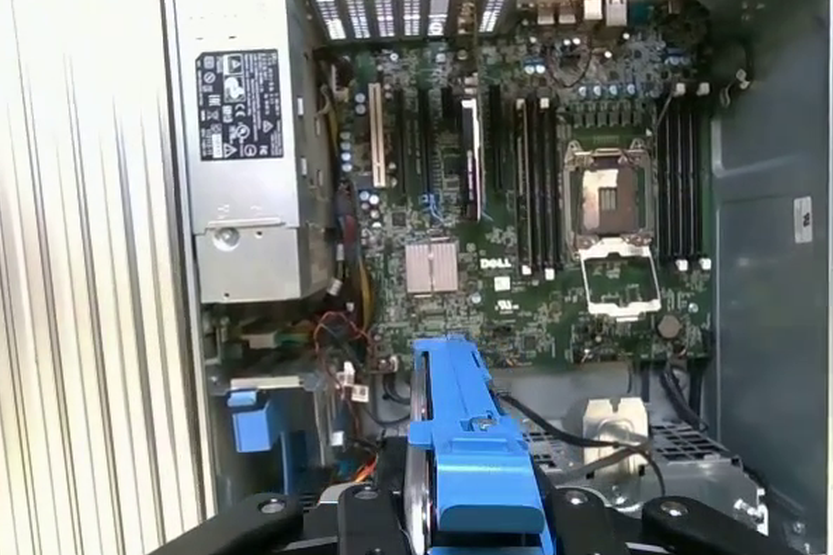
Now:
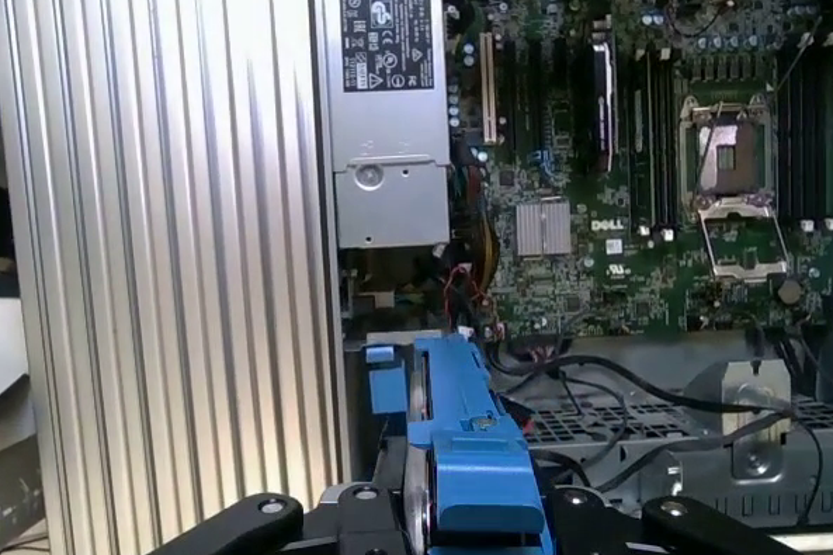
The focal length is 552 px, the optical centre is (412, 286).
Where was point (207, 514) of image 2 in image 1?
[125, 532]
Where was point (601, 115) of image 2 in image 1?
[470, 167]
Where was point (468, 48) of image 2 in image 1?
[359, 97]
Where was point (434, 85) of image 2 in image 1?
[284, 153]
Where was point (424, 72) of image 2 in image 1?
[275, 142]
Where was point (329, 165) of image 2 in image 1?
[188, 227]
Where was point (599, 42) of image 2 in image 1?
[468, 98]
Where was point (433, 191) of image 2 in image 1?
[285, 251]
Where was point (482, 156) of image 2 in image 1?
[374, 199]
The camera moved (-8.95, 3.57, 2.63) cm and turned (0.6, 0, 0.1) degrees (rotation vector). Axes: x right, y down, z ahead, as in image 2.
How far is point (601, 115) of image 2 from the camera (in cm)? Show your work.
Match in image 1: (470, 167)
Lens distortion: small
Without the rotation = (470, 167) rotated by (-0.6, 0, -0.1) degrees = (470, 173)
Shift in x = 470 - 601 = -131 px
Pixels from centre = 470 - 412 = 58 px
Depth = (focal length * move right - pixels from centre * move ahead) / shift = (552 * (-8.95) - 58 * 2.63) / (-131) = (-4940.4 - 152.54) / (-131) = -5092.94 / (-131) = 38.9 cm
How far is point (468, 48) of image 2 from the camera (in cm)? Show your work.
Match in image 1: (359, 97)
Lens distortion: small
Without the rotation = (359, 97) rotated by (-0.6, 0, -0.1) degrees = (359, 104)
Shift in x = 359 - 468 = -109 px
Pixels from centre = 359 - 412 = -53 px
Depth = (focal length * move right - pixels from centre * move ahead) / shift = (552 * (-8.95) - (-53) * 2.63) / (-109) = (-4940.4 - (-139.39)) / (-109) = -4801.01 / (-109) = 44.0 cm
